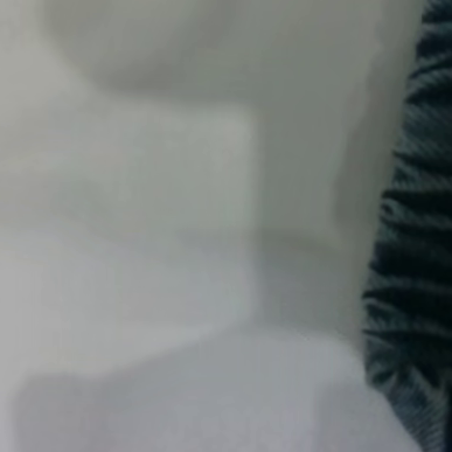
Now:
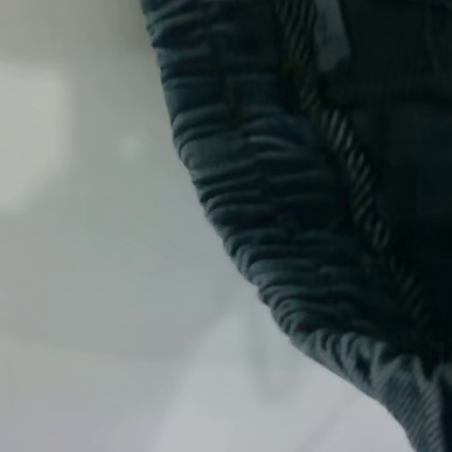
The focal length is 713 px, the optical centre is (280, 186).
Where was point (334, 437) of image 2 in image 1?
out of view
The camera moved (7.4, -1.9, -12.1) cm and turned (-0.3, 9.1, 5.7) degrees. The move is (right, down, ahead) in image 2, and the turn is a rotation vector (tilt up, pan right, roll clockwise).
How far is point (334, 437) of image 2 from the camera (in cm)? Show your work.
Match in image 1: out of view, so can't triangulate
Depth by eye ≈ 31.7 cm
